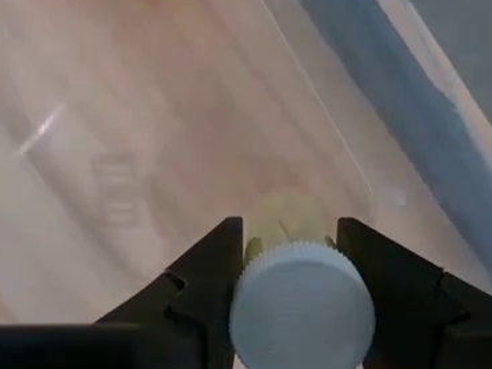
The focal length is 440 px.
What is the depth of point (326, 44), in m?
0.183
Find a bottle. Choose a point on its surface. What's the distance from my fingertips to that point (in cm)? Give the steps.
Where the fingertips would meet: pixel (295, 232), depth ≈ 10.9 cm
Bottle: pixel (300, 305), depth ≈ 7.2 cm
Ahead = object depth - fingertip depth = 7.2 - 10.9 = -3.7 cm
Right of the fingertips ≈ -0.3 cm
Down from the fingertips ≈ 0.6 cm
Total distance = sqrt(ahead^2 + right^2 + down^2) = sqrt((-3.7)^2 + (-0.3)^2 + 0.6^2) = 3.8 cm
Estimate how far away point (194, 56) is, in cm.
17.7
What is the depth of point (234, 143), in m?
0.181
